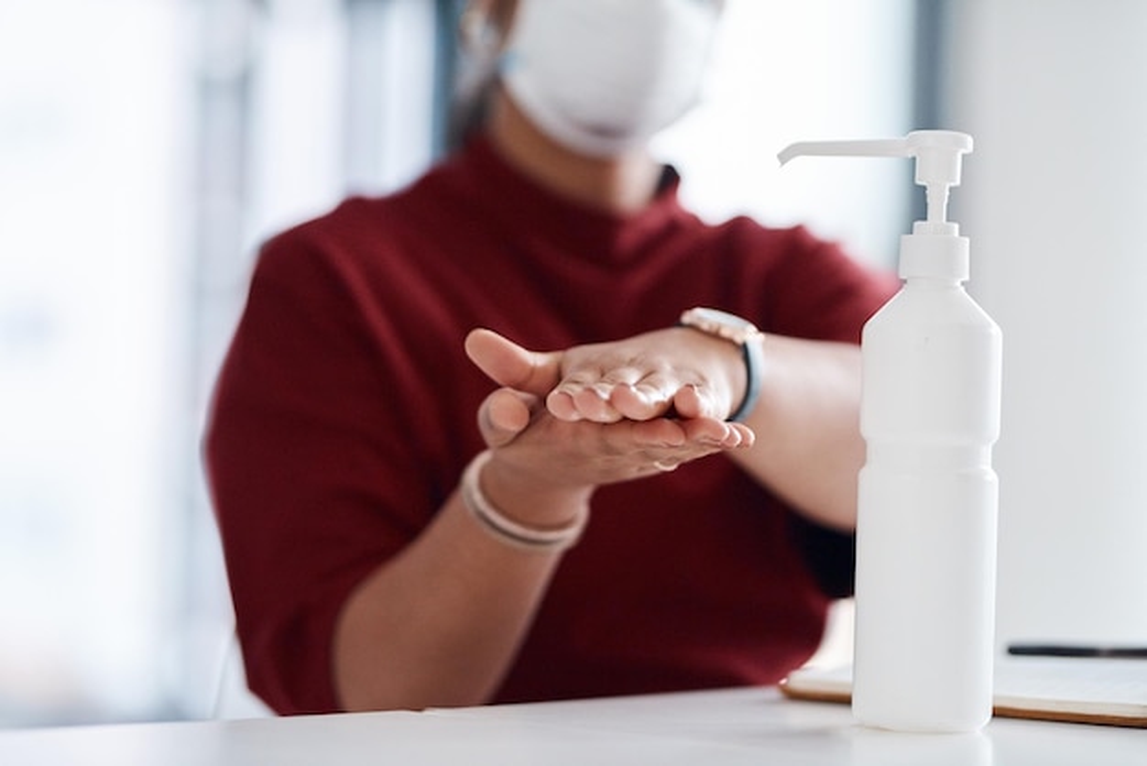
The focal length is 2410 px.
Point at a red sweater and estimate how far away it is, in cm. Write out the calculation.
Location: (415, 398)
Edge pixels: (217, 393), (843, 563)
Size in pixels = sqrt((843 - 217)^2 + (563 - 393)^2) = 649 px
Real size ≈ 40.7 cm
Depth = focal length * real size / size in pixels = 2410 * 40.7 / 649 = 151.1 cm
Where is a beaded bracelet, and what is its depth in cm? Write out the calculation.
Location: (510, 525)
Edge pixels: (460, 486), (568, 547)
Size in pixels = sqrt((568 - 460)^2 + (547 - 486)^2) = 124 px
Real size ≈ 6.5 cm
Depth = focal length * real size / size in pixels = 2410 * 6.5 / 124 = 126.3 cm
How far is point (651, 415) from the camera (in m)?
1.054
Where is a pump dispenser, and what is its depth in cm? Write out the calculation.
Location: (928, 471)
Edge pixels: (922, 131), (928, 730)
Size in pixels = sqrt((928 - 922)^2 + (730 - 131)^2) = 599 px
Real size ≈ 25.7 cm
Depth = focal length * real size / size in pixels = 2410 * 25.7 / 599 = 103.4 cm
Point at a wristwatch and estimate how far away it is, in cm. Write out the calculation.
Location: (739, 338)
Edge pixels: (711, 308), (759, 394)
Size in pixels = sqrt((759 - 711)^2 + (394 - 308)^2) = 98 px
Real size ≈ 5.0 cm
Depth = focal length * real size / size in pixels = 2410 * 5.0 / 98 = 123.0 cm
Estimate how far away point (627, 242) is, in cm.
162.8
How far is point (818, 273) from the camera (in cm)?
159.7
